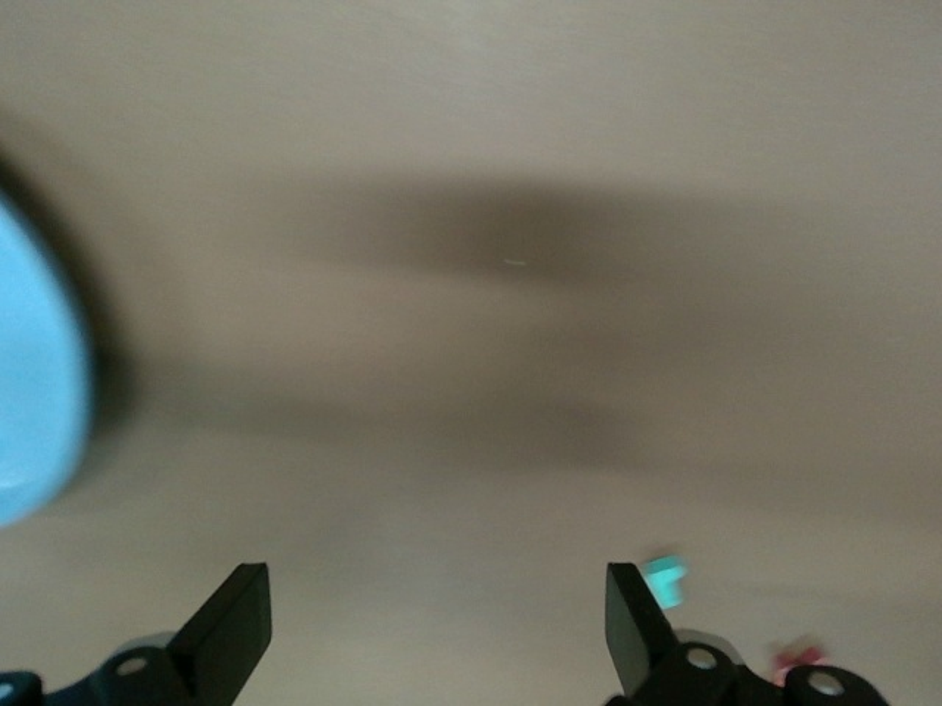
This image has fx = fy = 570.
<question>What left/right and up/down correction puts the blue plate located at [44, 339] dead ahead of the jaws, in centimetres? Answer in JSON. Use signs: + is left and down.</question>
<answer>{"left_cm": 16.4, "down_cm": -6.5}</answer>
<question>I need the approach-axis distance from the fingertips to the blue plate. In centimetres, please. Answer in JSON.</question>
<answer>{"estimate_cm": 7.0}</answer>
